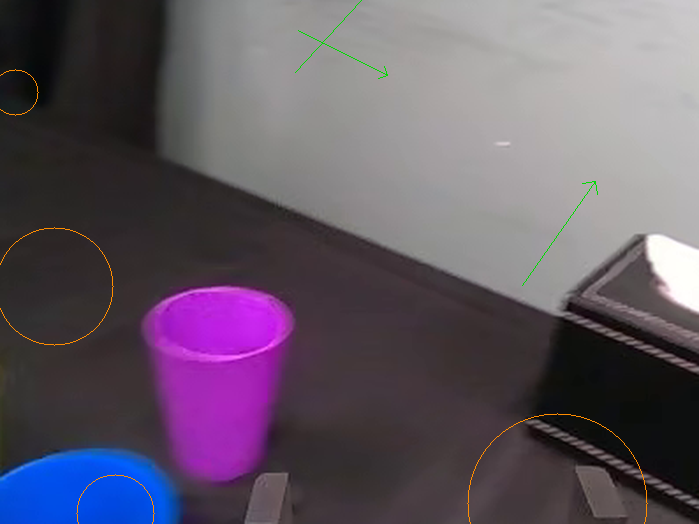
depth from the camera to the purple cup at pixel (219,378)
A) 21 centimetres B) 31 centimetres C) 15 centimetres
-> B
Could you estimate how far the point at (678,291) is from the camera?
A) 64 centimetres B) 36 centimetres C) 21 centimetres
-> B
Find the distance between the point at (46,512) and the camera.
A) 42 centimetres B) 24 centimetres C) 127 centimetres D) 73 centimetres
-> B
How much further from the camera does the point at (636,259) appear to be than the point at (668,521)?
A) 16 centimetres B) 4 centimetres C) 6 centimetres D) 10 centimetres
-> C
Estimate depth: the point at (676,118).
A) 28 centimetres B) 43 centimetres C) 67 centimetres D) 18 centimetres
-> C
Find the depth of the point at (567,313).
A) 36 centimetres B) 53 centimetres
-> A
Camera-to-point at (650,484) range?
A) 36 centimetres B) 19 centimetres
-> A
